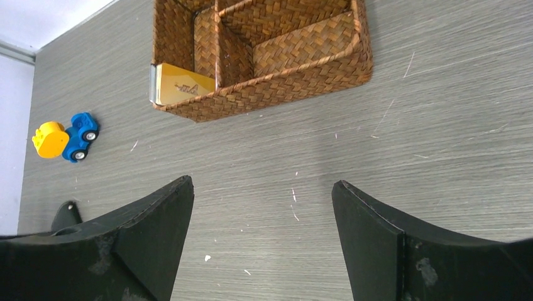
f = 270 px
lateral correction for the wicker basket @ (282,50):
Right
approach-axis distance from the fingertips to the wicker basket:
244 millimetres
